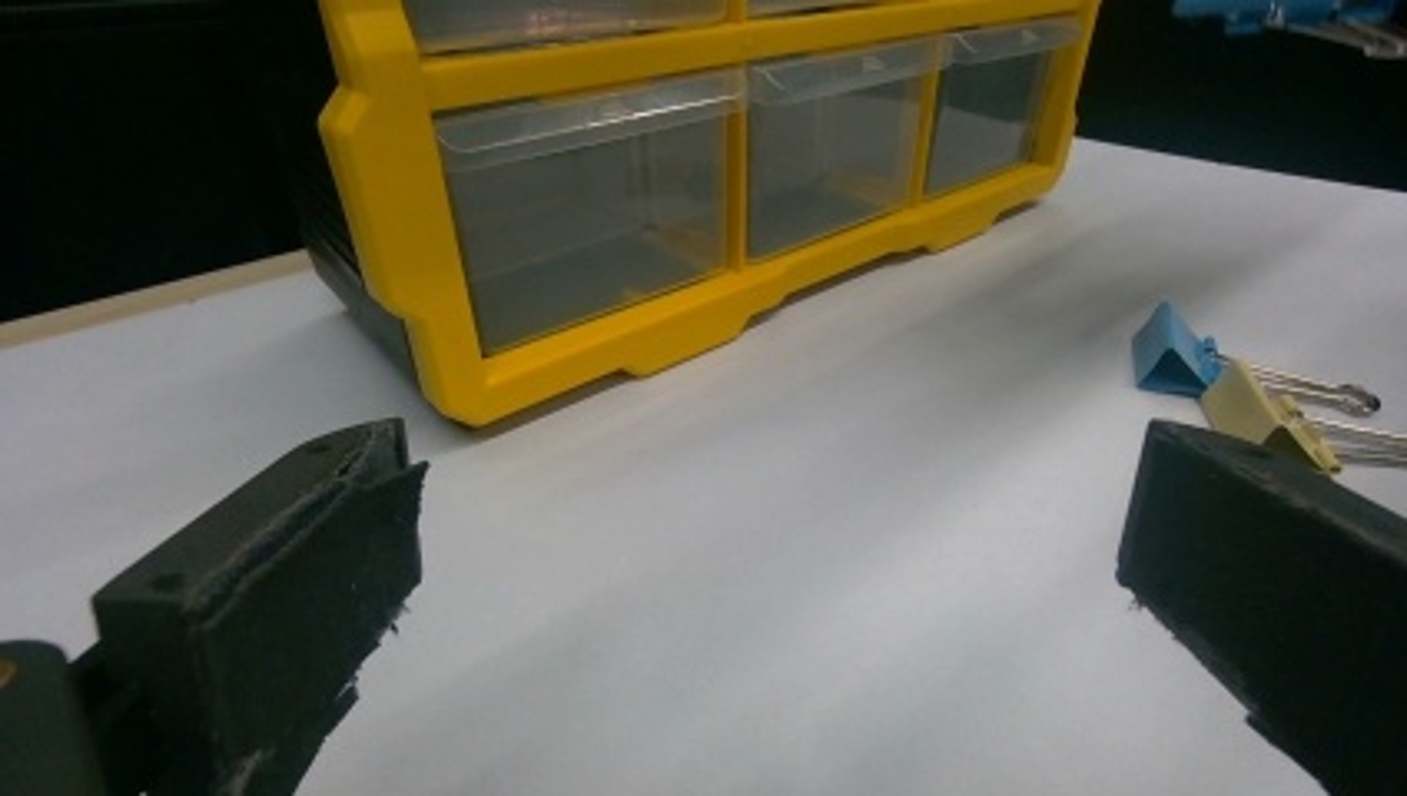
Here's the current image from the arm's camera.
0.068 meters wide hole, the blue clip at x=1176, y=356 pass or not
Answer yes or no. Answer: Yes.
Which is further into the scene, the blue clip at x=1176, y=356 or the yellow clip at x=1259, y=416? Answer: The blue clip is the farther one.
